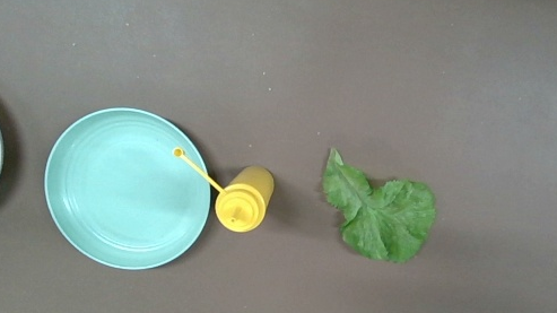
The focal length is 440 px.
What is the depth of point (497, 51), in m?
0.534
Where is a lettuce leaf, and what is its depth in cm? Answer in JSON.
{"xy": [390, 218], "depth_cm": 55.7}
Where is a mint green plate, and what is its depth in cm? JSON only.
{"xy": [127, 201], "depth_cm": 54.8}
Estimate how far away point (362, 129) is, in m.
0.547
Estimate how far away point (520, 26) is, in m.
0.529
